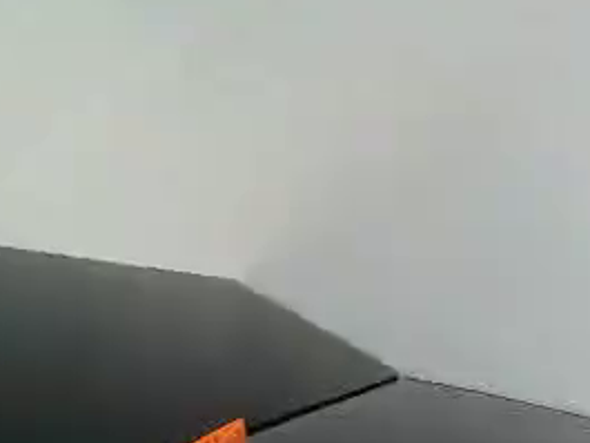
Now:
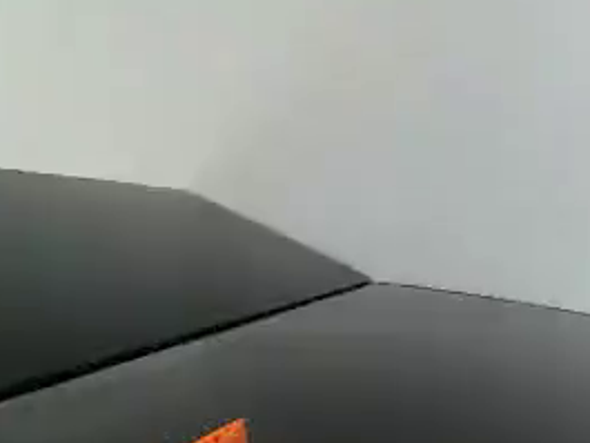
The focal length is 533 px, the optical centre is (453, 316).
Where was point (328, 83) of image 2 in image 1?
[375, 196]
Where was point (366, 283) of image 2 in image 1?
[394, 378]
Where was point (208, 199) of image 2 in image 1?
[253, 289]
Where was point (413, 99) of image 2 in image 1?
[450, 215]
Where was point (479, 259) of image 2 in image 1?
[502, 362]
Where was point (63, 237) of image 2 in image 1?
[147, 326]
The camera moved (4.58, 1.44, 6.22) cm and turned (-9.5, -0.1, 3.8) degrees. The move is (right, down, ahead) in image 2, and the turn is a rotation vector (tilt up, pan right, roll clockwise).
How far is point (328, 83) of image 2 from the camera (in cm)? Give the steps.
In image 1: (375, 196)
Lens distortion: small
Without the rotation = (375, 196) rotated by (9.5, 0.1, -3.8) degrees = (361, 105)
Shift in x = 361 − 328 = 33 px
Pixels from centre = 361 − 453 = -92 px
Depth = (focal length × move right − pixels from centre × move ahead) ÷ shift = (533 × 4.58 − (-92) × 6.22) ÷ 33 = (2441.14 − (-572.24)) ÷ 33 = 3013.38 ÷ 33 = 91.3 cm
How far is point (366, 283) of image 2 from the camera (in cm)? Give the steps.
In image 1: (394, 378)
Lens distortion: small
Without the rotation = (394, 378) rotated by (9.5, 0.1, -3.8) degrees = (397, 293)
Shift in x = 397 − 366 = 31 px
Pixels from centre = 397 − 453 = -56 px
Depth = (focal length × move right − pixels from centre × move ahead) ÷ shift = (533 × 4.58 − (-56) × 6.22) ÷ 31 = (2441.14 − (-348.32)) ÷ 31 = 2789.46 ÷ 31 = 90.0 cm
